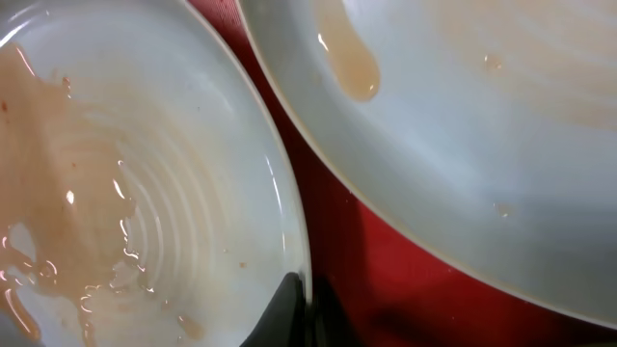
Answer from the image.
* **distance from camera to the spot at pixel 555,126:** 74 millimetres
* **the spot at pixel 450,217 camera depth:** 81 millimetres
* **excess range of the spot at pixel 100,212 relative to the spot at pixel 388,178:** 35 millimetres
* **depth reading for the spot at pixel 229,164:** 99 millimetres
* **the spot at pixel 302,289 depth from viewpoint:** 84 millimetres
* **the spot at pixel 536,187 observed depth:** 77 millimetres
